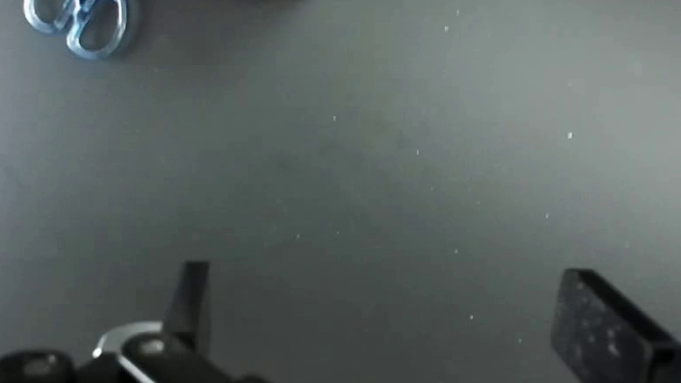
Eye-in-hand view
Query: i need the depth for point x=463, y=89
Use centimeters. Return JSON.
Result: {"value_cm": 47.4}
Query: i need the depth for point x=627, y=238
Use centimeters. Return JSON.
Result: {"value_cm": 52.5}
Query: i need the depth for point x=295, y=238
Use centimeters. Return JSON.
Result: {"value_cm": 47.7}
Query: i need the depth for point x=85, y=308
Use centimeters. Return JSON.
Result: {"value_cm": 46.1}
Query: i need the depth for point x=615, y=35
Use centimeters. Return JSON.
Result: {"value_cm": 48.4}
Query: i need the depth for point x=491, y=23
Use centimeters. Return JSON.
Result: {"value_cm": 46.6}
